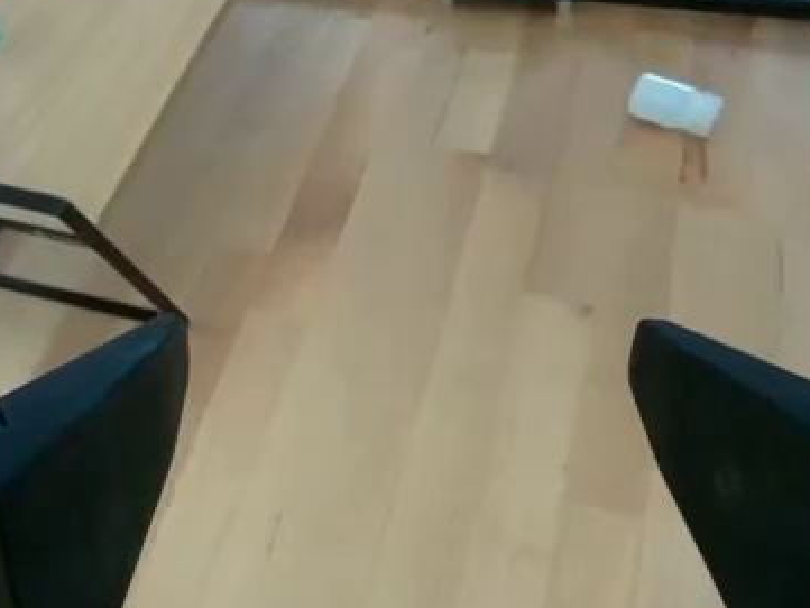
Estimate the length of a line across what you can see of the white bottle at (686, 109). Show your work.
Actual span ≈ 6.3 cm
Endpoints: (634, 92), (717, 119)
Span in pixels = √((717 − 634)² + (119 − 92)²) = 87 px
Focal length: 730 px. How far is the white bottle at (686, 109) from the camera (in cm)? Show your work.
Distance from the camera = focal length × actual span ÷ span in pixels = 730 × 6.3 ÷ 87 = 52.9 cm
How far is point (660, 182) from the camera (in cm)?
54.0
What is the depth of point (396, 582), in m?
0.418
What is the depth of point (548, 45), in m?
0.633
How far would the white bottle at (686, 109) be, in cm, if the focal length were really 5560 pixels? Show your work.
Distance from the camera = focal length × actual span ÷ span in pixels = 5560 × 6.3 ÷ 87 = 402.6 cm
